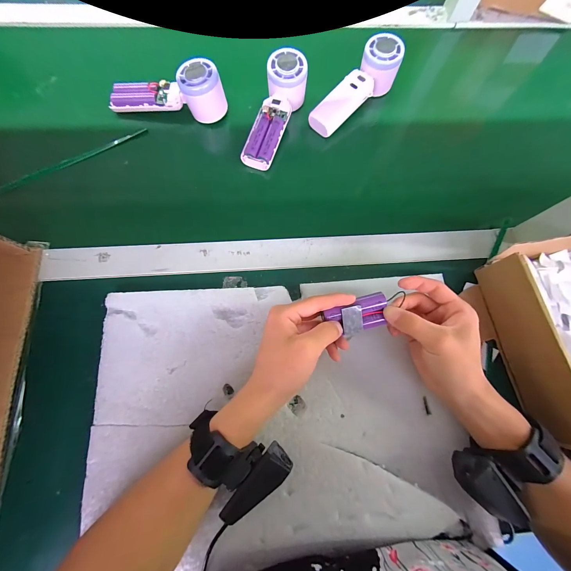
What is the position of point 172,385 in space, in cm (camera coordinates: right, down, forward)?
(-12.2, 10.8, 28.5)

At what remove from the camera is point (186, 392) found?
0.284 meters

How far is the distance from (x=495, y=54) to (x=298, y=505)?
845mm

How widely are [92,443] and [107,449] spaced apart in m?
0.018

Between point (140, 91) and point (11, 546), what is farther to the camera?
point (140, 91)

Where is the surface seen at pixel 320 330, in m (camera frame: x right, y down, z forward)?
(0.032, 0.041, 0.238)

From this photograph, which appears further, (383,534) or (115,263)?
(115,263)

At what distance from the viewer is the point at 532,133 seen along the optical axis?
41.2 centimetres

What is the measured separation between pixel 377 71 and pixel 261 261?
330mm

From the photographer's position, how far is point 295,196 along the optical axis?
491mm

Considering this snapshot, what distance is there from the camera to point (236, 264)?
337 mm

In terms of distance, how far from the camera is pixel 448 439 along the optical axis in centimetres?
28.1

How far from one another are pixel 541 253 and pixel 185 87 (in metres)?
0.497

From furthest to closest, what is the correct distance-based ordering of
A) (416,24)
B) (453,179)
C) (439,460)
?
(416,24)
(453,179)
(439,460)

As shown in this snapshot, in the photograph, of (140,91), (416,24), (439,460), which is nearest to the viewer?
(439,460)

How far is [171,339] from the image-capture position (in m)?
0.297

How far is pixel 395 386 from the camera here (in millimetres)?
300

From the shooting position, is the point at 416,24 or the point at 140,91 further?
the point at 416,24

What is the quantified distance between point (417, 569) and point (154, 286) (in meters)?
0.362

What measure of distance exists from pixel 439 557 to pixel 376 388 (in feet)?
0.449

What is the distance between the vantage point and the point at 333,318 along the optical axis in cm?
26.2

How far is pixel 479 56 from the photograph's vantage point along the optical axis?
539mm

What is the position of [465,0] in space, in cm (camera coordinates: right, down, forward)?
(30.4, -48.2, 44.5)
